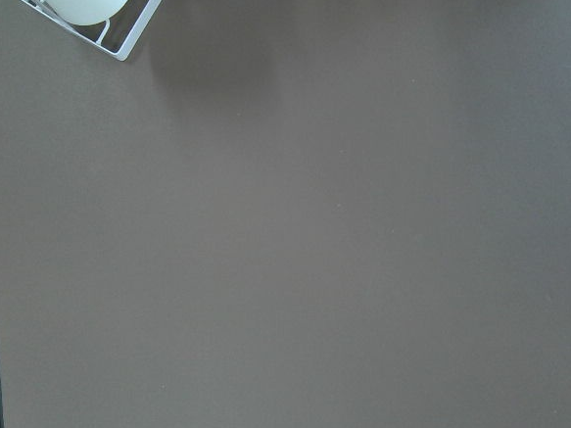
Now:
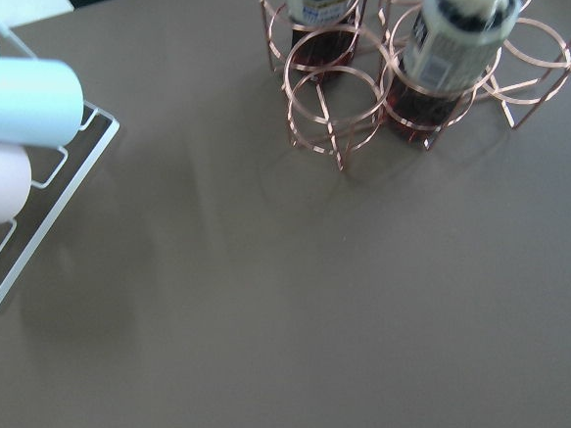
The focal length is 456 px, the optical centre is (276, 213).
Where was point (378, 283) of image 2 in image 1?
[530, 65]
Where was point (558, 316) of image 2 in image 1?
out of view
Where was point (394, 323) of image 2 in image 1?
[547, 106]
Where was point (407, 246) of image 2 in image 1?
[566, 24]
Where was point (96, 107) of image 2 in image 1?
out of view
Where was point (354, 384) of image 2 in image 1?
[499, 169]
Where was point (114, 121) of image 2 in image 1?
out of view
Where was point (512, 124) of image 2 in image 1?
out of view
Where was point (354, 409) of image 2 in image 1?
[498, 194]
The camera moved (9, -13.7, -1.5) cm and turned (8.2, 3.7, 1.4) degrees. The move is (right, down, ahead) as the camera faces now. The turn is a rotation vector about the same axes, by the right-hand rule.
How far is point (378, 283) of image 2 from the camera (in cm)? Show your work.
In image 1: (530, 65)
Lens distortion: small
With the camera's turn undone = (530, 65) rotated by (-8.2, -3.7, -1.4) degrees = (482, 133)
Shift in y = 133 - 283 = -150 px
Pixels from centre = 133 - 213 = -80 px
Depth = (focal length * move down - pixels from centre * move ahead) / shift = (456 * (-13.7) - (-80) * (-1.5)) / (-150) = (-6247.2 - 120) / (-150) = -6367.2 / (-150) = 42.4 cm
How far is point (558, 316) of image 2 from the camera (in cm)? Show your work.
In image 1: out of view, so can't triangulate
Depth by eye: about 39.9 cm
